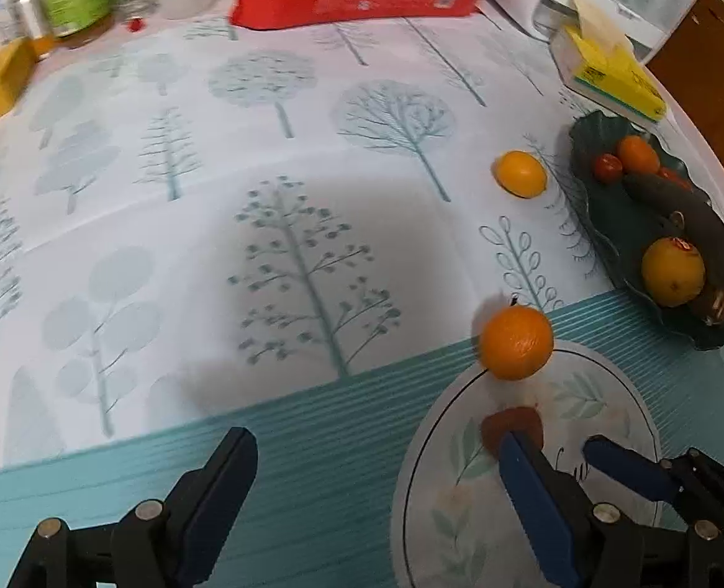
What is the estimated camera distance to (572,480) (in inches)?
3.08

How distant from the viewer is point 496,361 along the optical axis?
174 mm

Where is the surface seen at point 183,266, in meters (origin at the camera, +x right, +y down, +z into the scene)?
(-0.098, -0.017, 0.195)

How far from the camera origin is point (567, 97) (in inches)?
12.91

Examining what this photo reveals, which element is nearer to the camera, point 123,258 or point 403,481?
point 403,481

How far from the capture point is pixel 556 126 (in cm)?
30.0

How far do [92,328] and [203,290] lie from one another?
70mm

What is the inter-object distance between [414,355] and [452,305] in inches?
1.48

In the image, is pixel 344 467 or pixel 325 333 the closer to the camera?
pixel 344 467

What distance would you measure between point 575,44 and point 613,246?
28.3cm

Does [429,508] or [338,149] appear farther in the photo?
[338,149]

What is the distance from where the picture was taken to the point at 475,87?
0.982 ft

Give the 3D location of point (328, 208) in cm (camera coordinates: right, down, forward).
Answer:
(-2.0, -5.1, 22.2)

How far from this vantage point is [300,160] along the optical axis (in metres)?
0.233

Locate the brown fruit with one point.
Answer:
(513, 420)

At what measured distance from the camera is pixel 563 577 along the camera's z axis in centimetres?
5.4

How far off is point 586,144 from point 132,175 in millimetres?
350

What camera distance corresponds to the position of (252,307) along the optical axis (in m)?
0.192
